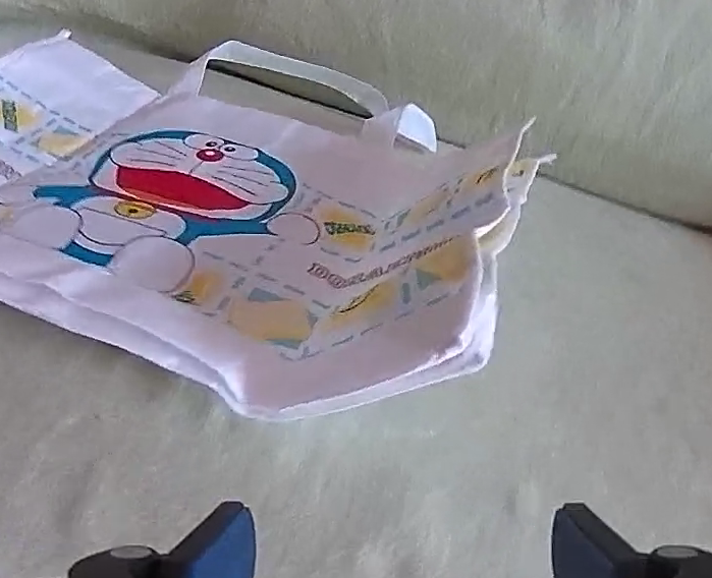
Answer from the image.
Input: Is distance camera to pixel column 207, row 9 smaller than 55 in?
Output: yep
Input: How far away does pixel column 224, row 154 sit from the point where this was shot (inches)?
Output: 18.1
Input: Which is the more distant of pixel column 563, row 363 and pixel column 358, row 492?
Output: pixel column 563, row 363
Input: Along the viewing direction, how far away is pixel column 117, row 176 (inches)?
Output: 16.2
Input: Estimate how far from the lens pixel column 406, row 18 is. In inches, please.
Output: 23.7
Input: What's the z-distance of pixel column 168, row 71 from the camera (inches)?
Output: 25.8
